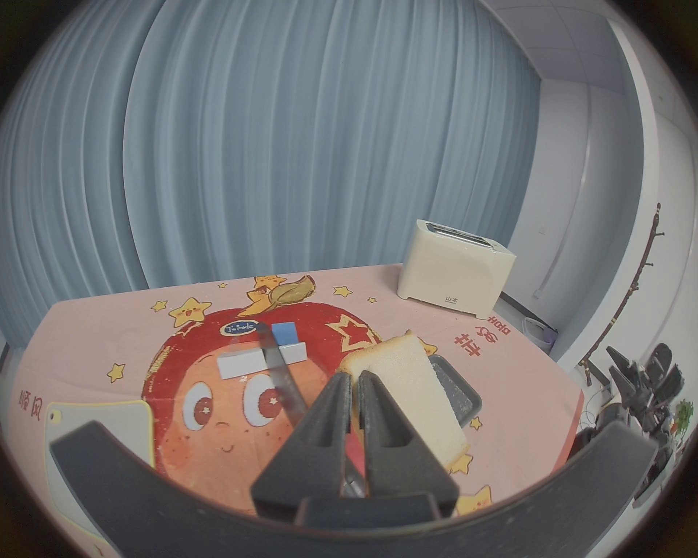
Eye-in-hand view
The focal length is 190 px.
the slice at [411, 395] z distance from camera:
8.1 cm
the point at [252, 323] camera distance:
29.8 cm
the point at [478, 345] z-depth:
31.2 cm
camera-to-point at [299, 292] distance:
39.2 cm
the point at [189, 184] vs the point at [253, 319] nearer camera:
the point at [253, 319]
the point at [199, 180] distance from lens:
61.5 cm
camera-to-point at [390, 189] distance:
98.6 cm
